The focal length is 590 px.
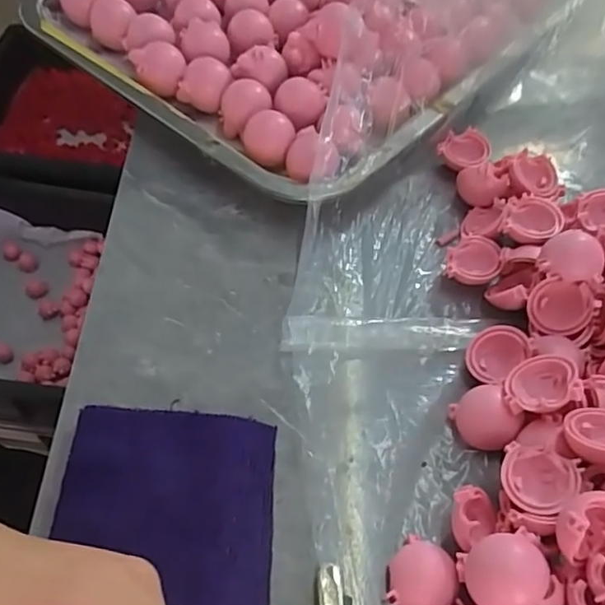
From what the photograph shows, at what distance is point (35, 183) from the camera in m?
1.059

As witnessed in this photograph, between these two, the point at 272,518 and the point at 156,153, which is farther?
the point at 156,153

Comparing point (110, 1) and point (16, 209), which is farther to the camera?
point (16, 209)

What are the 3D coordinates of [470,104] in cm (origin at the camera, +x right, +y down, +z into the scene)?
(10.2, -11.7, 37.1)

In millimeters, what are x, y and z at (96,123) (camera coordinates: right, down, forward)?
(-419, -359, 1281)

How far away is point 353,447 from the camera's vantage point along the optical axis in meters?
0.254

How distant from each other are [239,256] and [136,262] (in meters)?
0.053

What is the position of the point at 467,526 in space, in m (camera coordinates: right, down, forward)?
(0.063, 0.086, 0.214)

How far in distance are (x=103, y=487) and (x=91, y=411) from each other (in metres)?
0.036

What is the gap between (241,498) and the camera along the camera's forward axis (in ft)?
0.754

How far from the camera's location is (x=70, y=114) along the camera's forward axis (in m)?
1.272

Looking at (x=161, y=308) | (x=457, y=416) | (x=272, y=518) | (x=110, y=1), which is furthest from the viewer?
(x=110, y=1)

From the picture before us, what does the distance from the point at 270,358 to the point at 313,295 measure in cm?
4.4

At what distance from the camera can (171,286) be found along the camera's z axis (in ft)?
0.993

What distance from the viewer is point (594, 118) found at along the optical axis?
1.467ft

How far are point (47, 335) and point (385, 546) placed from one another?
90.0cm

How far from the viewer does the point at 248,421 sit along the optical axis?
25.0 cm

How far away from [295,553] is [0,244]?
1.032 meters

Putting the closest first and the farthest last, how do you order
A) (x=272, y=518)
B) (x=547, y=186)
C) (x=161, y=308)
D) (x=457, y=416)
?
1. (x=272, y=518)
2. (x=457, y=416)
3. (x=161, y=308)
4. (x=547, y=186)

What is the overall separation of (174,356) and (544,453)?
0.171 meters

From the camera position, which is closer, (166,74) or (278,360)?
(278,360)

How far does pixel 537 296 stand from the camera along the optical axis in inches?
11.15

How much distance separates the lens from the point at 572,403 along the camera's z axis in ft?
0.787
